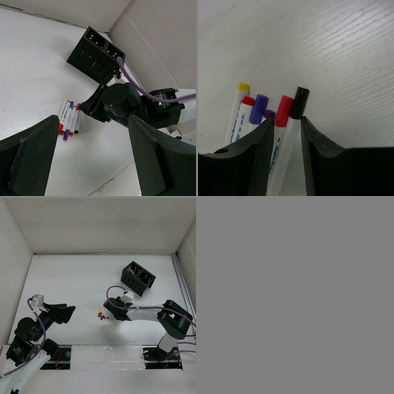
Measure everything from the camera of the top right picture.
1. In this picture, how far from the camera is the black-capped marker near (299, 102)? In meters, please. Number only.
0.153
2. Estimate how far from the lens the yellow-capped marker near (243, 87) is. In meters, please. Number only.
0.167
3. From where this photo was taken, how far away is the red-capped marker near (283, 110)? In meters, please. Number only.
0.156
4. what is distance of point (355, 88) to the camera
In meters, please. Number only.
0.146
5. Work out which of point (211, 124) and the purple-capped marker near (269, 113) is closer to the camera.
purple-capped marker near (269, 113)
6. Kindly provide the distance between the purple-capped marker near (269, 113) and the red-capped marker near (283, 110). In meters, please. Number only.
0.016
